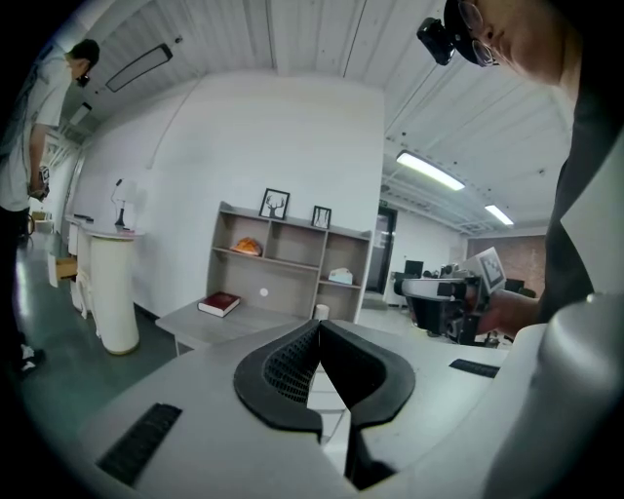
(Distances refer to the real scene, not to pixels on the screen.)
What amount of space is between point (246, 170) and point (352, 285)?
1005mm

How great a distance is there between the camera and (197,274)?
0.838m

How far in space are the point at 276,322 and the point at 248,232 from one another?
0.565 metres

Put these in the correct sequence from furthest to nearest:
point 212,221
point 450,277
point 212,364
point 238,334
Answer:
1. point 212,221
2. point 238,334
3. point 450,277
4. point 212,364

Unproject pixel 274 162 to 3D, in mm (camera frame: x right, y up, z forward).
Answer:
(-278, 589, 891)

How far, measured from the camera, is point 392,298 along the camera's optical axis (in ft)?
12.442

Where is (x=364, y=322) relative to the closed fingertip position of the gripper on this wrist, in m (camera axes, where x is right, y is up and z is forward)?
(0.984, -1.441, 2.664)

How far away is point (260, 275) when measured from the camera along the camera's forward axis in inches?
34.73

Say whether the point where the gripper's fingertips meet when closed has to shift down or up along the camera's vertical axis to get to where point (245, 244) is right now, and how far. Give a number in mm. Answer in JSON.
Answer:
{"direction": "up", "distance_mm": 82}

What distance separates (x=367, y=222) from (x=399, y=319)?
3212mm

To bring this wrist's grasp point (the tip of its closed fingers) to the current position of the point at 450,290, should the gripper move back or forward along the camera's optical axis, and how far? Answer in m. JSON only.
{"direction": "forward", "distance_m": 0.055}

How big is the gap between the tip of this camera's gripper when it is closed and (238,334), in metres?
0.656

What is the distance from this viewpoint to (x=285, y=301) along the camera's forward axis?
2.940 ft

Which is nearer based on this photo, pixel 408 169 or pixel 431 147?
pixel 431 147

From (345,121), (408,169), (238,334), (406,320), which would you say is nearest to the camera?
(238,334)

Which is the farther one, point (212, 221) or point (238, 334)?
point (212, 221)

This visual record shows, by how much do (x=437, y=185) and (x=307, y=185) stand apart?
3038 mm

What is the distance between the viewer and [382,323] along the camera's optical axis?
110.33 inches

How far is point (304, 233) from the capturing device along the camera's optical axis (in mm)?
907

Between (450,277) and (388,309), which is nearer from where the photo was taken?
(450,277)

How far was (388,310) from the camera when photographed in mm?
3584

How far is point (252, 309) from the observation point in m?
0.832

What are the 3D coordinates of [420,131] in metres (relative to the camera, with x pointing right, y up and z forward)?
(1.353, 1.532, 1.354)

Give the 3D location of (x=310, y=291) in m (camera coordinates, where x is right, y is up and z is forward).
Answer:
(-0.033, -0.269, 0.911)

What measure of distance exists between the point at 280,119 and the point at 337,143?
1.599 ft

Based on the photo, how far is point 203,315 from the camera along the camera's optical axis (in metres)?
0.603

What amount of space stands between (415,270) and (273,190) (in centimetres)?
351.1
